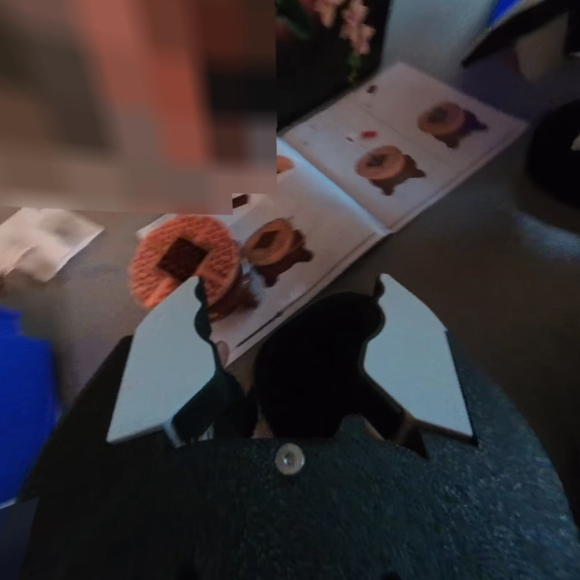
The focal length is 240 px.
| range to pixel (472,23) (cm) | 32.8 |
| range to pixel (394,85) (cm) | 29.9 |
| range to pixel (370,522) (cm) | 4.1 |
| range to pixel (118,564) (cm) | 3.8 |
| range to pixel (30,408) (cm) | 17.2 |
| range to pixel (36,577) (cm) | 4.0 |
